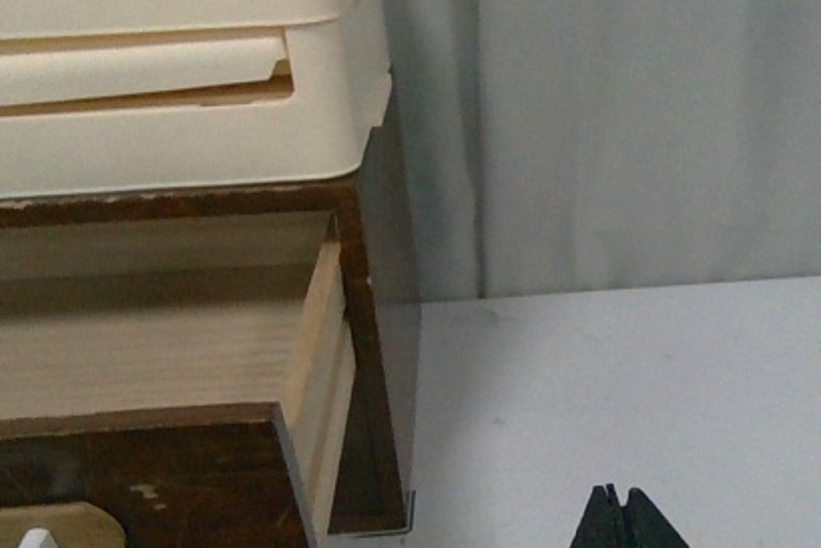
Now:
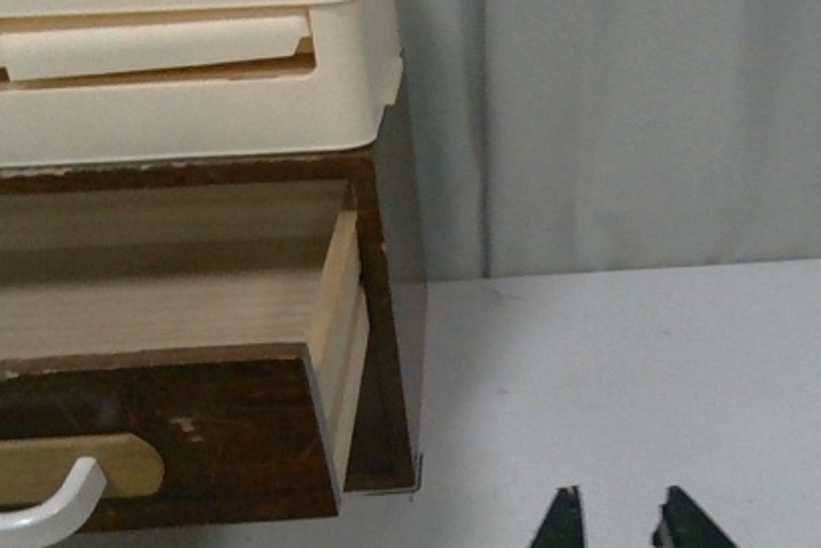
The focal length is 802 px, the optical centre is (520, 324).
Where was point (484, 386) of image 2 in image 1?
[480, 415]
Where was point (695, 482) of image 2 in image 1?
[704, 522]
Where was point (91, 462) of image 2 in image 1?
[42, 535]
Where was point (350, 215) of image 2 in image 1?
[333, 248]
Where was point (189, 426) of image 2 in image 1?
[152, 493]
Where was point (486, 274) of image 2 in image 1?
[482, 294]
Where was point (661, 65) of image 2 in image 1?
[662, 78]
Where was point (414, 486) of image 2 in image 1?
[406, 528]
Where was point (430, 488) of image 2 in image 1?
[423, 529]
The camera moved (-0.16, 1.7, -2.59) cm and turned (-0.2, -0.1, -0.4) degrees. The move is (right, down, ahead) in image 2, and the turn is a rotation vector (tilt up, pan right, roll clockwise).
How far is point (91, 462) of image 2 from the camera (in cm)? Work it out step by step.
Same point in image 1: (42, 535)
Lens distortion: small
Corrected for the turn = (42, 535) rotated by (0.2, 0.1, 0.4) degrees = (43, 528)
Parallax in y = 528 - 462 = 66 px
Pixels from centre = 528 - 324 = 204 px
Depth = (focal length * move down - pixels from centre * move ahead) / parallax = (802 * 1.7 - 204 * (-2.59)) / 66 = (1363.4 - (-528.36)) / 66 = 1891.76 / 66 = 28.7 cm
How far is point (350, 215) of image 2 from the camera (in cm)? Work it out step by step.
Same point in image 1: (333, 248)
Lens distortion: small
Corrected for the turn = (333, 248) rotated by (0.2, 0.1, 0.4) degrees = (335, 244)
Parallax in y = 244 - 215 = 29 px
Pixels from centre = 244 - 324 = -80 px
Depth = (focal length * move down - pixels from centre * move ahead) / parallax = (802 * 1.7 - (-80) * (-2.59)) / 29 = (1363.4 - 207.2) / 29 = 1156.2 / 29 = 39.9 cm
